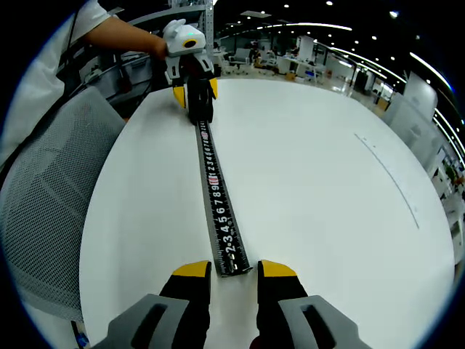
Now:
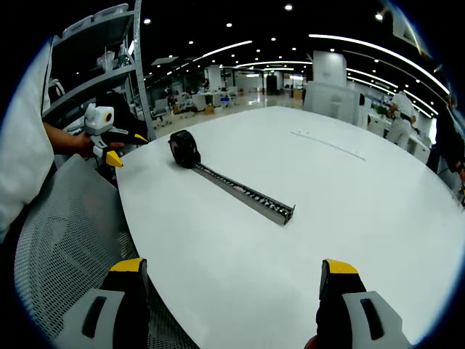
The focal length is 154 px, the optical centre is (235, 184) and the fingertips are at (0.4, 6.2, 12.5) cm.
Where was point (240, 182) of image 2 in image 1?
[224, 172]
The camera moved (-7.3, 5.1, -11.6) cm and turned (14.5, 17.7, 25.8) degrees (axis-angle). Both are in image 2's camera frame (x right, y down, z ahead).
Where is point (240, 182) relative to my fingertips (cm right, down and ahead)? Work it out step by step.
In image 1: (224, 172)
Lens distortion: small
With the camera's turn undone = (224, 172) rotated by (-14.5, -17.7, -25.8) degrees = (179, 229)
Shift in x = 179 - 240 = -61 px
Pixels from centre = 179 - 235 = -56 px
Depth = (focal length * move right - pixels from centre * move ahead) / shift = (154 * (-7.3) - (-56) * (-11.6)) / (-61) = (-1124.2 - 649.6) / (-61) = -1773.8 / (-61) = 29.1 cm
Right of the camera = (x - centre x) * depth / focal length = (240 - 235) * 29.1 / 154 = 0.9 cm
Down from the camera = (y - centre y) * depth / focal length = (182 - 184) * 29.1 / 154 = -0.4 cm
From the fingertips = (right, down, depth) - fingertips = (0.9, -0.4, 29.1) - (0.4, 6.2, 12.5) = (0.5, -6.6, 16.6) cm
Between the fingers? no
